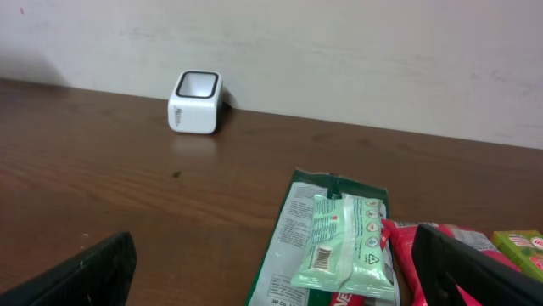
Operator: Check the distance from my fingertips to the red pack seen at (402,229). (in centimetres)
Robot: 26.3 centimetres
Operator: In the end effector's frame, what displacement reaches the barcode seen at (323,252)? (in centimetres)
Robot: 5.2 centimetres right, 12.7 centimetres down and 13.0 centimetres forward
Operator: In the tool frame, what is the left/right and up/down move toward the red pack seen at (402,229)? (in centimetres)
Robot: 14.8 centimetres right and 13.4 centimetres down
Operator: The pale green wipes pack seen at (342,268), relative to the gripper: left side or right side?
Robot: right
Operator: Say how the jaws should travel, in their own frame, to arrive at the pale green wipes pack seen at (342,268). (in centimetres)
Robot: 6.5 centimetres right, 12.5 centimetres down and 10.9 centimetres forward
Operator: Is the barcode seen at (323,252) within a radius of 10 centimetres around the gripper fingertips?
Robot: nope
